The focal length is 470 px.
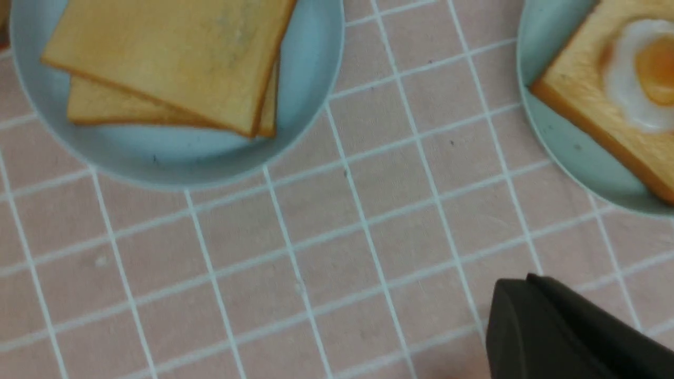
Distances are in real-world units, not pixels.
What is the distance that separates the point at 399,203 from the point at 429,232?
27 millimetres

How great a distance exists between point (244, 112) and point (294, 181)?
2.25 inches

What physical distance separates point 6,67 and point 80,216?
0.343ft

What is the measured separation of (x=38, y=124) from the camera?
29.3 centimetres

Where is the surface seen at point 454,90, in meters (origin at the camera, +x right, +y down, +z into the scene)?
(0.075, -0.069, 0.315)

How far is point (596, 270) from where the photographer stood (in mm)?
307

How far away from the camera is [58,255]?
0.29 meters

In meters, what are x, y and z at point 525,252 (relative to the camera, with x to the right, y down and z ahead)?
(0.118, 0.037, 0.306)

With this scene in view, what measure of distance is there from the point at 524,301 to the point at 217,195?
0.23m

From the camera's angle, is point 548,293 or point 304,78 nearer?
point 548,293

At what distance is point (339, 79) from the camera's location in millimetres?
311

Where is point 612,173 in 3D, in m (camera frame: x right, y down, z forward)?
(0.179, -0.015, 0.314)

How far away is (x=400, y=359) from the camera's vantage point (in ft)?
0.96

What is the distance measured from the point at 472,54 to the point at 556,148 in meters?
0.08

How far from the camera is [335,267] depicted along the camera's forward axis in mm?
298

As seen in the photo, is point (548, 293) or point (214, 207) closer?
point (548, 293)

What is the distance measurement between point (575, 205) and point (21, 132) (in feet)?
1.15

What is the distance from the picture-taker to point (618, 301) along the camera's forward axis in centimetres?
30.5

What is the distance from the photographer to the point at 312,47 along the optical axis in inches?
11.95

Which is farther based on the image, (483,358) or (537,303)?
(483,358)

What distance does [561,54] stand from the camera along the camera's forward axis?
0.29 meters
